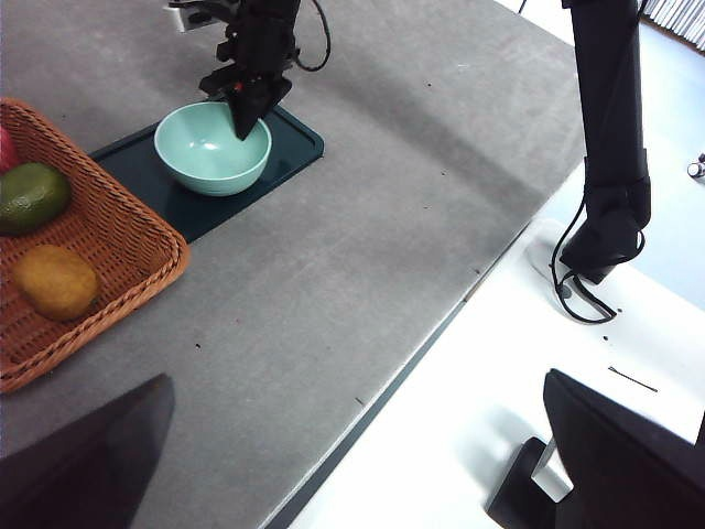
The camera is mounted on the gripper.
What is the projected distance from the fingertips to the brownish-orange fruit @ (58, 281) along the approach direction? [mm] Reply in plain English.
The gripper's remaining advance to be level with the brownish-orange fruit @ (58, 281) is 281 millimeters.
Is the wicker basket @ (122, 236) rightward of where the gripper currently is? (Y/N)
N
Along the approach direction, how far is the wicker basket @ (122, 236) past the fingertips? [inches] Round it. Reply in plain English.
Moving straight along its axis, the tool tip reaches the level of the wicker basket @ (122, 236) after 14 inches.
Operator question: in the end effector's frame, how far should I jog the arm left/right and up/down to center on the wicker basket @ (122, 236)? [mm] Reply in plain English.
In gripper coordinates, pointing the fingers straight at the wicker basket @ (122, 236) calls for a shift of 230 millimeters left and 72 millimeters down.
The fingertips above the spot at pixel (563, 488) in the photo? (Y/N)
Y.
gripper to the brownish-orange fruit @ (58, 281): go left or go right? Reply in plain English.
With the gripper as reference, the brownish-orange fruit @ (58, 281) sits to the left.
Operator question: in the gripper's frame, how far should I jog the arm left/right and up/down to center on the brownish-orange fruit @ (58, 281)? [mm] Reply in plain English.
The alignment correction needed for the brownish-orange fruit @ (58, 281) in the end effector's frame is 251 millimeters left and 88 millimeters down.
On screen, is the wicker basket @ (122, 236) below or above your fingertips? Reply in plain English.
The wicker basket @ (122, 236) appears above the fingertips in the picture.
